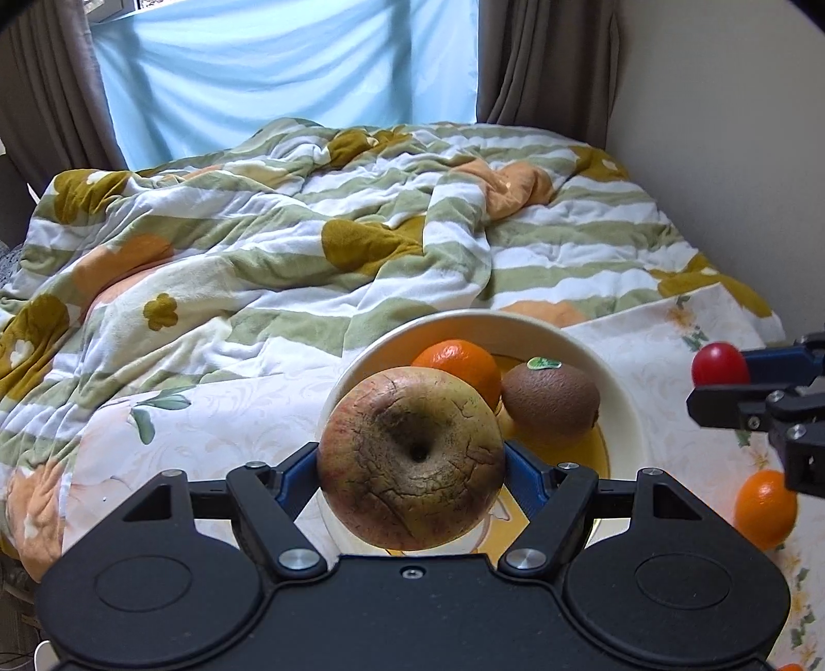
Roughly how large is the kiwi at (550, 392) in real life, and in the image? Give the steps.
True size ≈ 4.7 cm
Endpoints: (541, 441), (557, 361)
Apparent size = √((557 - 541)² + (441 - 361)²) = 82 px
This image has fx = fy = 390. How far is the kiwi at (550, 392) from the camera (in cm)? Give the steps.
Depth = focal length × true size / apparent size = 390 × 4.7 / 82 = 22.4 cm
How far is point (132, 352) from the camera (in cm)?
49.5
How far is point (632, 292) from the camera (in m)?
0.49
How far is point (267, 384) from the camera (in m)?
0.27
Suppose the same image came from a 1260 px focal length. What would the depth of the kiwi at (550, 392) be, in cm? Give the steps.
Depth = focal length × true size / apparent size = 1260 × 4.7 / 82 = 72.2 cm
